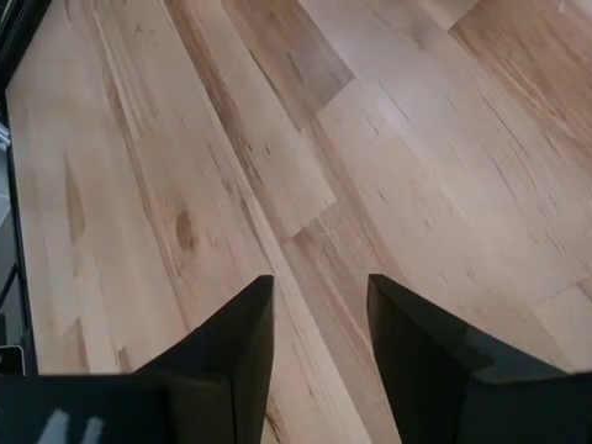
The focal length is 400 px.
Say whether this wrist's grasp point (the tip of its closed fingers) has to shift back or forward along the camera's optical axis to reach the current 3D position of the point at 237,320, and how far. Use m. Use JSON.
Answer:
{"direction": "back", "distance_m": 0.034}

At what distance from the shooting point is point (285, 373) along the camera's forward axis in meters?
0.212

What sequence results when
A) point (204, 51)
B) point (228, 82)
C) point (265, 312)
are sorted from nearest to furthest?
point (265, 312) → point (228, 82) → point (204, 51)

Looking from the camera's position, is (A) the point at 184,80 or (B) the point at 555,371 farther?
(A) the point at 184,80

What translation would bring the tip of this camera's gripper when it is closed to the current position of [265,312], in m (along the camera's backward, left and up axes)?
(0.027, 0.014, 0.000)

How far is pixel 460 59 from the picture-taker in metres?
0.181

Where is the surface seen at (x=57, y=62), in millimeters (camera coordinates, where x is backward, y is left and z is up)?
(-478, 291, 195)

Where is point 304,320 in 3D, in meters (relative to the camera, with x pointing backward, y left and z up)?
(-0.210, -0.004, -0.051)

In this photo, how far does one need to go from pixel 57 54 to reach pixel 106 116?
0.183 metres

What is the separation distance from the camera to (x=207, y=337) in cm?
6.9

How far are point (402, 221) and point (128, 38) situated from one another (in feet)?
1.082

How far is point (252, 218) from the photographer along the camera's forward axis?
0.244 m

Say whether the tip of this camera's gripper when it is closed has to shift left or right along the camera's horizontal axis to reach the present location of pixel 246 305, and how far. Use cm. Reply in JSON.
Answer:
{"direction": "left", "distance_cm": 1.8}

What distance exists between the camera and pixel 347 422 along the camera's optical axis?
18.8 centimetres

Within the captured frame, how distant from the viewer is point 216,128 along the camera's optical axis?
0.277m

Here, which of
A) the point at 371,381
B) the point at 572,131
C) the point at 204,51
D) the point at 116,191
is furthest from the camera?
the point at 116,191

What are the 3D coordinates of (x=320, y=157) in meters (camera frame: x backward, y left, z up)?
(-0.220, -0.013, 0.035)

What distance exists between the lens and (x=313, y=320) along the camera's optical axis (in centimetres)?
20.7

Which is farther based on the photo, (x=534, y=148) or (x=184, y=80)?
(x=184, y=80)

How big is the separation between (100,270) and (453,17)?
32.0 cm

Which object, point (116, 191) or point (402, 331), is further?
point (116, 191)

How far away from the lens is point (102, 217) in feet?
1.159

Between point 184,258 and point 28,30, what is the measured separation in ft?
1.608

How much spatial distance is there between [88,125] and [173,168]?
0.166 m

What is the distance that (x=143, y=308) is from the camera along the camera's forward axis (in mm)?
296

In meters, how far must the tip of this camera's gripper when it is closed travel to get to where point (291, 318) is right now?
0.111

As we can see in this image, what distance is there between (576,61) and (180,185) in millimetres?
238
